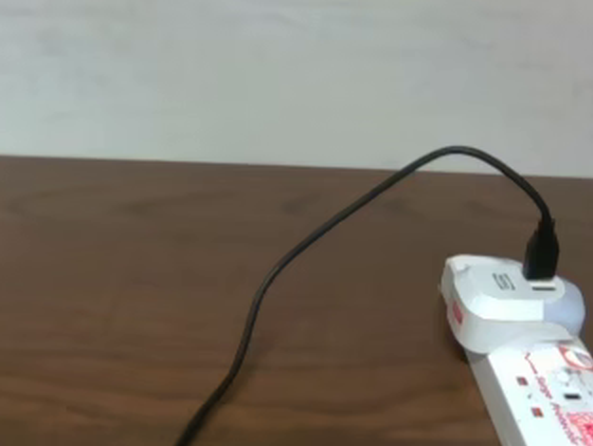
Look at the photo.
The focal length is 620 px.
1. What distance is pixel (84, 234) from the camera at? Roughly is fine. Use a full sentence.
In camera coordinates, pixel (84, 234) has a depth of 48 cm.
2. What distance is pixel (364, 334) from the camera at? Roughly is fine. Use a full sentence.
Pixel (364, 334) sits 39 cm from the camera.
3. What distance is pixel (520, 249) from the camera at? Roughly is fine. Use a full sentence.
The estimated depth of pixel (520, 249) from the camera is 49 cm.
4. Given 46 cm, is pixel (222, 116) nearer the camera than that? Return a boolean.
false
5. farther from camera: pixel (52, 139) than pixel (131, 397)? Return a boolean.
true
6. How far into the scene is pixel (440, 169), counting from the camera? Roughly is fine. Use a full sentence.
In camera coordinates, pixel (440, 169) has a depth of 63 cm.
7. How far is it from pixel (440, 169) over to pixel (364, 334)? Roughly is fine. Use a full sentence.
In the real scene, pixel (440, 169) and pixel (364, 334) are separated by 29 cm, point to point.
